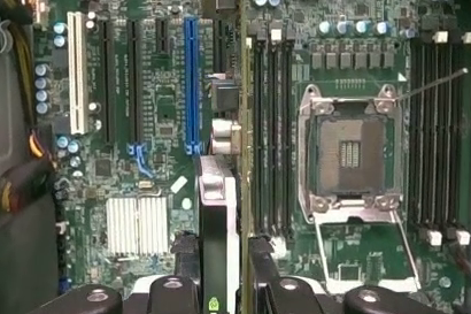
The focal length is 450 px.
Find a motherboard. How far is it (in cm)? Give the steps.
Location: (349, 44)
Edges: (39, 119), (469, 119)
Size in the image = 469 − 39 = 430 px
Real size ≈ 31.7 cm
Distance from the camera = focal length × real size ÷ size in the image = 450 × 31.7 ÷ 430 = 33.2 cm
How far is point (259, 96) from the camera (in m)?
0.33
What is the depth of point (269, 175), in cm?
33.3
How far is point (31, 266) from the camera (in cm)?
27.4
